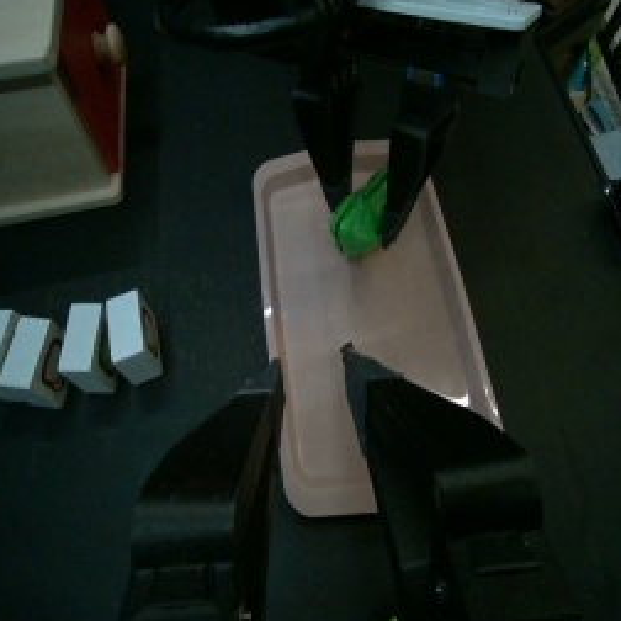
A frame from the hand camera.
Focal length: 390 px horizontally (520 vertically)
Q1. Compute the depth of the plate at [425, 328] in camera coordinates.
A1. 31.4 cm.

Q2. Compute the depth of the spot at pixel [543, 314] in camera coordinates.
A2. 32.0 cm.

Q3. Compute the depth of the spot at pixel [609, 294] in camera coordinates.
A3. 32.6 cm.

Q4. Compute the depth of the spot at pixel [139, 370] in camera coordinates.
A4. 29.2 cm.

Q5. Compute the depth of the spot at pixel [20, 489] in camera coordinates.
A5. 28.0 cm.

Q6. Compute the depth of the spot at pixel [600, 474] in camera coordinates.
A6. 28.0 cm.

